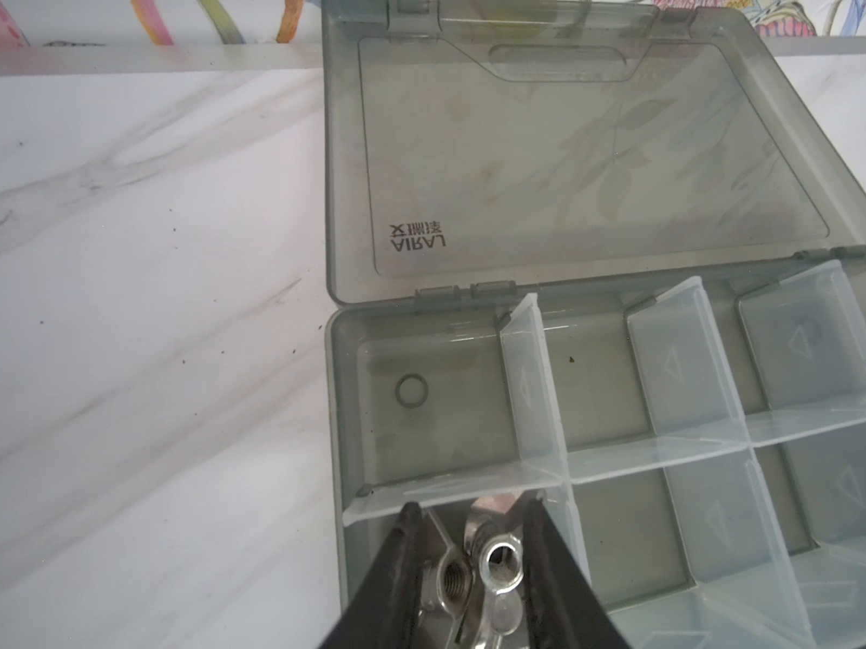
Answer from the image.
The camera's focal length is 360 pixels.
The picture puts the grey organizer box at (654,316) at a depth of 17.7 centimeters.
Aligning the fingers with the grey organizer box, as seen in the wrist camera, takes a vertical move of 0.8 centimeters up.
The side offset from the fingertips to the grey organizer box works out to 9.0 centimeters right.
